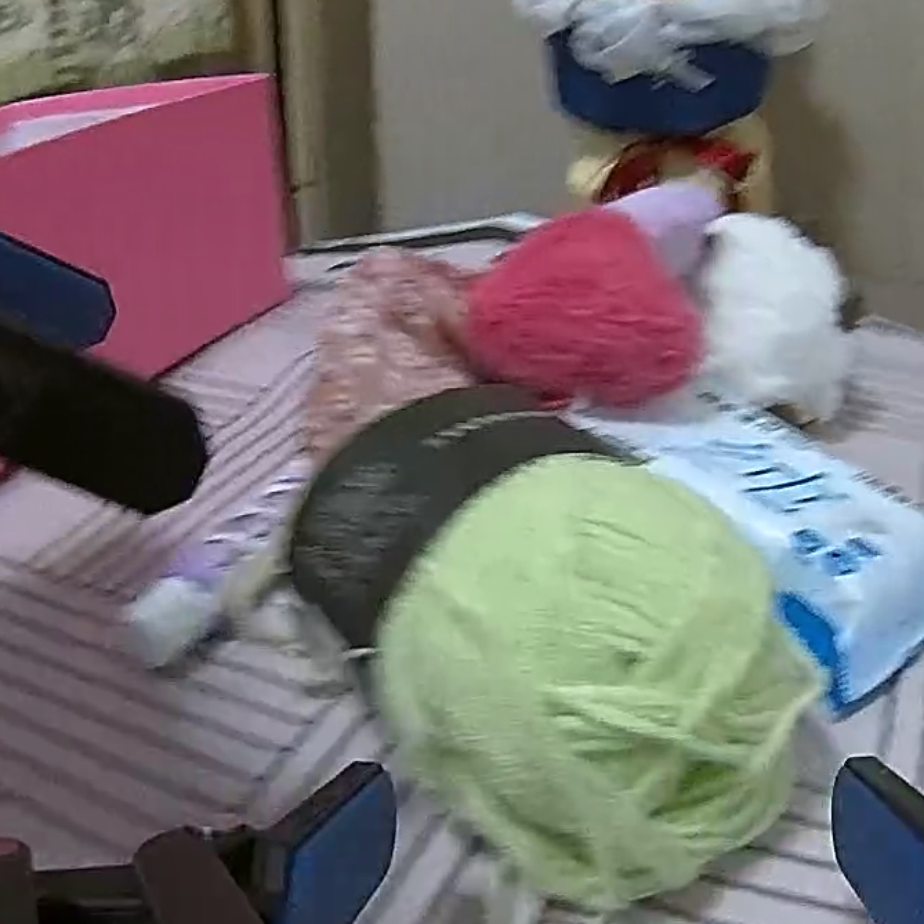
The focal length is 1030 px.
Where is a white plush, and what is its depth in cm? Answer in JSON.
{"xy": [772, 293], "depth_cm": 33.4}
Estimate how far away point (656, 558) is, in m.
0.17
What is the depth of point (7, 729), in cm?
21.8
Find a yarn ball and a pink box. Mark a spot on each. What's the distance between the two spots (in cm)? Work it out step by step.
Yarn ball: at (580, 312), depth ≈ 26.6 cm
Pink box: at (158, 188), depth ≈ 36.8 cm
Offset in the image plane ≈ 19.3 cm
Depth offset = 36.8 − 26.6 = 10.2 cm
Straight-line distance = √(offset in the image plane² + depth offset²) = √(19.3² + 10.2²) = 21.8 cm
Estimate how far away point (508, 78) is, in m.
1.06
